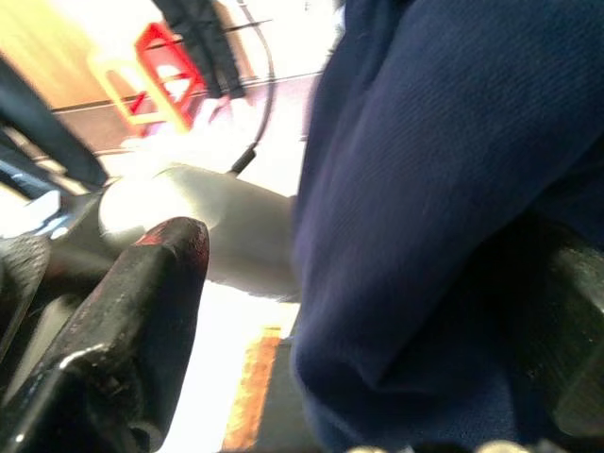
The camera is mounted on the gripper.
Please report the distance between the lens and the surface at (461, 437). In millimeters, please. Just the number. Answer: 81
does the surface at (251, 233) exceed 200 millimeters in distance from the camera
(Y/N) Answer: Y
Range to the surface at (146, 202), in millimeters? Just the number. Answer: 252
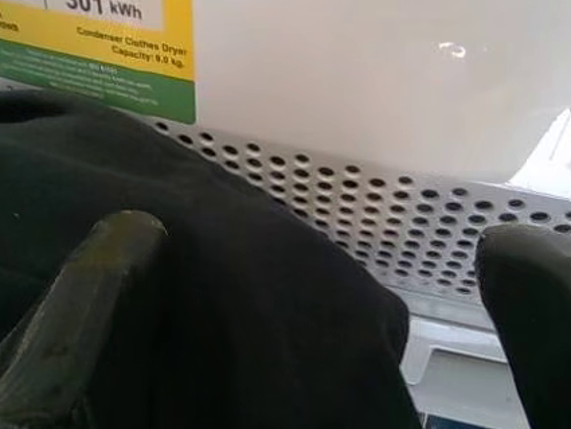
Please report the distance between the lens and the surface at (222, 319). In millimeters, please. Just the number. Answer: 104
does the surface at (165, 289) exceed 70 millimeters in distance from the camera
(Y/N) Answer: Y
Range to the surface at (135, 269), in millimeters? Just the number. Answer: 80
